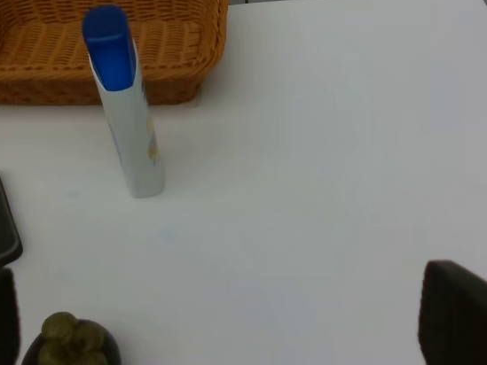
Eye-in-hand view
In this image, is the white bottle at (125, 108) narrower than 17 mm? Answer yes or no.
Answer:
no
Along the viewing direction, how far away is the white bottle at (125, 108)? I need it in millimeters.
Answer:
385
